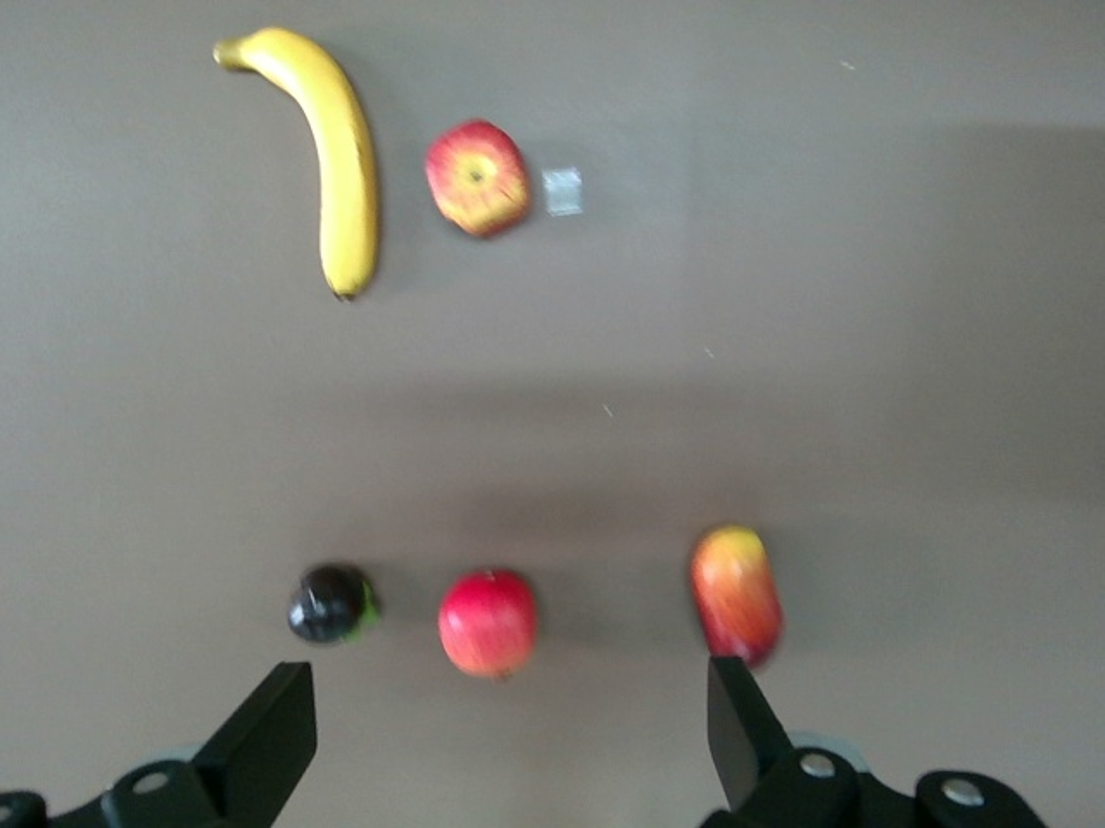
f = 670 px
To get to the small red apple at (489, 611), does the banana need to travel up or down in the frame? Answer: down
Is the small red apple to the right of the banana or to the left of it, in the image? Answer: right
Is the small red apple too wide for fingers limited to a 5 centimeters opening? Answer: yes
